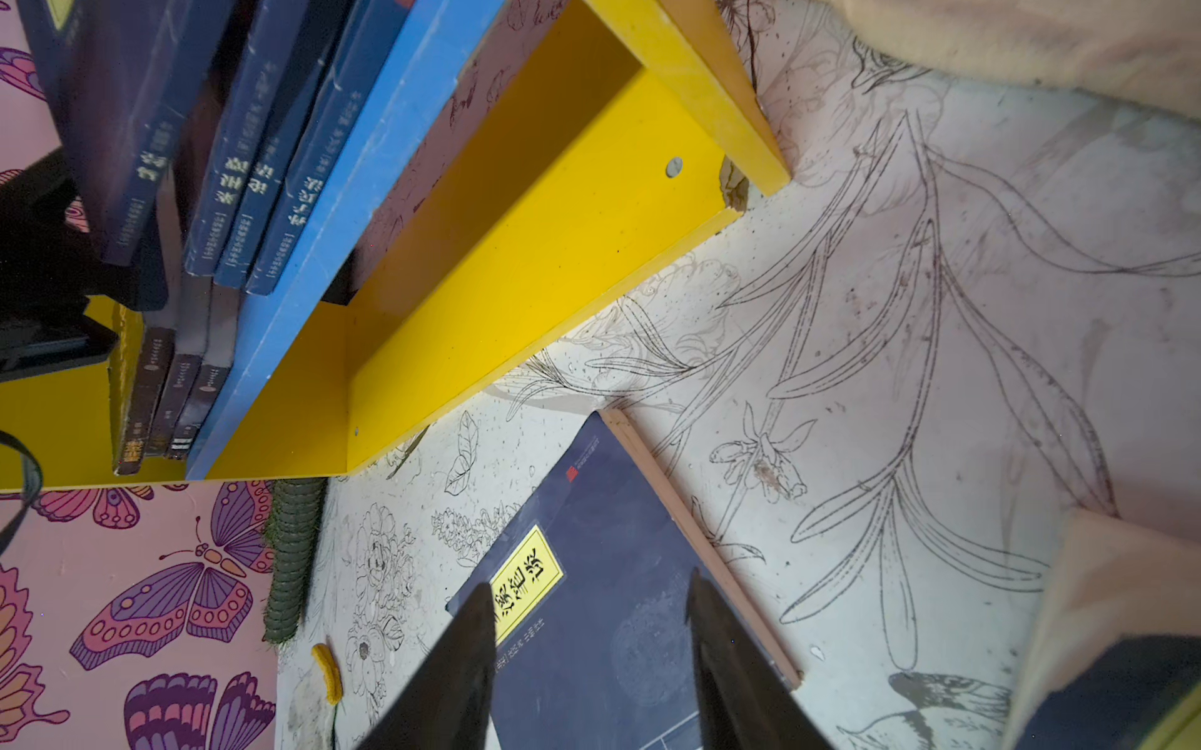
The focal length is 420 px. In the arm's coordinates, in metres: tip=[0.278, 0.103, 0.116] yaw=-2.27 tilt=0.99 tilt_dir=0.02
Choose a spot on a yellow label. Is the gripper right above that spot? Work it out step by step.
Yellow label: at (532, 571)
Where the gripper would land: (774, 540)
Error right in the image: about -0.136 m
Error up in the image: about -0.028 m
Image right, in the arm's axes = (cos(yaw), sin(yaw)) = (cos(-2.27), sin(-2.27)) = (-0.644, -0.765)
Image up, in the arm's axes = (-sin(yaw), cos(yaw)) = (0.765, -0.644)
Move = error right * image right + error up * image up = -0.136 * (-0.644, -0.765) + (-0.028) * (0.765, -0.644) = (0.066, 0.122) m
Target = tip + move = (0.278, 0.103) + (0.066, 0.122) = (0.344, 0.225) m
Distance to move = sqrt(0.066^2 + 0.122^2) = 0.139 m
Lined up (within 0.02 m)? 0.139 >= 0.02, so no
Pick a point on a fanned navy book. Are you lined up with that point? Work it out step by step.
Fanned navy book: at (122, 55)
Where the gripper would land: (774, 540)
Error right in the image: about -0.110 m
Error up in the image: about 0.149 m
Image right, in the arm's axes = (cos(yaw), sin(yaw)) = (cos(-2.27), sin(-2.27)) = (-0.644, -0.765)
Image up, in the arm's axes = (-sin(yaw), cos(yaw)) = (0.765, -0.644)
Move = error right * image right + error up * image up = -0.110 * (-0.644, -0.765) + 0.149 * (0.765, -0.644) = (0.185, -0.012) m
Target = tip + move = (0.278, 0.103) + (0.185, -0.012) = (0.463, 0.091) m
Distance to move = sqrt(0.185^2 + (-0.012)^2) = 0.185 m
Lined up (within 0.02 m)? 0.185 >= 0.02, so no
